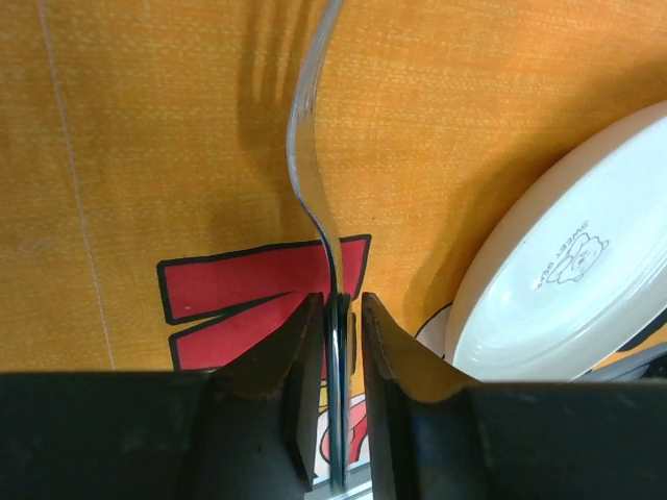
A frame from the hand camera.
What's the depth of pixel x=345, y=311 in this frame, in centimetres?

Roughly 14.8 centimetres.

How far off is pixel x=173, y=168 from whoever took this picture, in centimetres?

That's 10.8 centimetres.

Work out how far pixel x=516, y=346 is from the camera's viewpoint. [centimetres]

Maybe 25.7 centimetres.

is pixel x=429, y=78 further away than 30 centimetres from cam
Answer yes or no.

No

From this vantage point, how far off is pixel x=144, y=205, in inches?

Roughly 4.3 inches from the viewpoint.

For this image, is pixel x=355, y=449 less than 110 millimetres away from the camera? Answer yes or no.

No

